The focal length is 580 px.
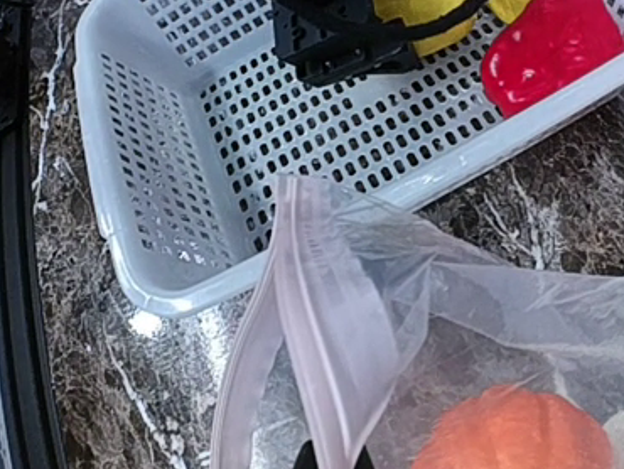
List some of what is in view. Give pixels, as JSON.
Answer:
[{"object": "pinkish-white zipper strip", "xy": [314, 336]}, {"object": "clear dotted bag", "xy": [618, 296]}]

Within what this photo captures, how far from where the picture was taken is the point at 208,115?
0.431 m

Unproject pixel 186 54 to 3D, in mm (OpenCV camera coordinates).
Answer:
(-99, -138, 427)

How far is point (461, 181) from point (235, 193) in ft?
0.636

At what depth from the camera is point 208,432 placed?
1.149 feet

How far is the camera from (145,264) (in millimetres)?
287

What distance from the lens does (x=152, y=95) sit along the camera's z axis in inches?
15.75

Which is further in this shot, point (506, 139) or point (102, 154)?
point (102, 154)

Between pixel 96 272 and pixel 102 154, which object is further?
pixel 96 272

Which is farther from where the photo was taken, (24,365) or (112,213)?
(24,365)

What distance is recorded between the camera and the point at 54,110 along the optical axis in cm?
51.0

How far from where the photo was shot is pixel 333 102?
0.397 m

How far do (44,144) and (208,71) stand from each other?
183 millimetres

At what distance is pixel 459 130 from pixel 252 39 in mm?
182

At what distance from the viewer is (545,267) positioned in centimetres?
31.8

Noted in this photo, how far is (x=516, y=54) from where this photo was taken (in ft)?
0.989

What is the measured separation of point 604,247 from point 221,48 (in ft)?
1.026

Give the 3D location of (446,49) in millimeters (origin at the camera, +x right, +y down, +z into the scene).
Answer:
(94, -128, 382)
